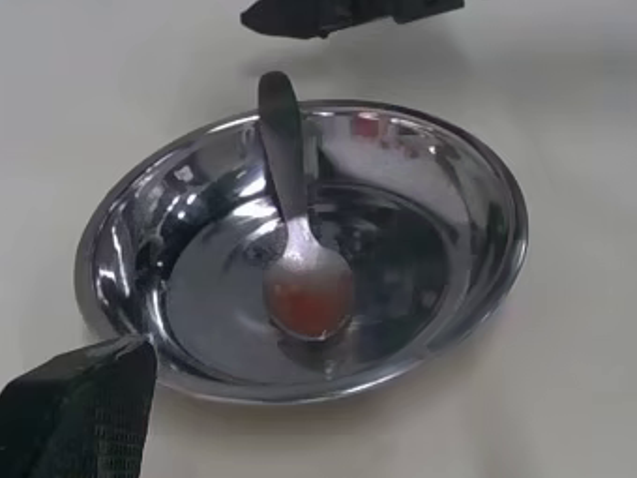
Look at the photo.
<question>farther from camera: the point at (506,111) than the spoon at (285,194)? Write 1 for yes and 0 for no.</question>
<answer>1</answer>
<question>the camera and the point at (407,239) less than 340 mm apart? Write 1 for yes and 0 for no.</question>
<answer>1</answer>
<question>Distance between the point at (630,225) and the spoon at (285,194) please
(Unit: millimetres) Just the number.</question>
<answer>118</answer>
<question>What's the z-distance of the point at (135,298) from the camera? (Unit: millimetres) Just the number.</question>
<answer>231</answer>
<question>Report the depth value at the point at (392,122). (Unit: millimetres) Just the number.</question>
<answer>259</answer>
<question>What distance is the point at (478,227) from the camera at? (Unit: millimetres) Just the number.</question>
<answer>234</answer>
